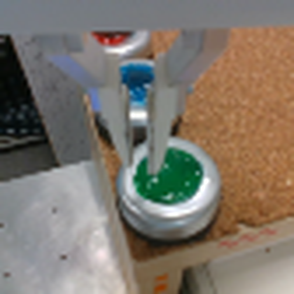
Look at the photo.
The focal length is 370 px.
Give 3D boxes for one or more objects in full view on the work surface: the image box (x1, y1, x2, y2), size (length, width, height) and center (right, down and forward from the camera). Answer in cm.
green and silver button: [116, 136, 220, 242]; [6.4, 6.1, 3.9]; [1.4, 3.1, 24.4] cm

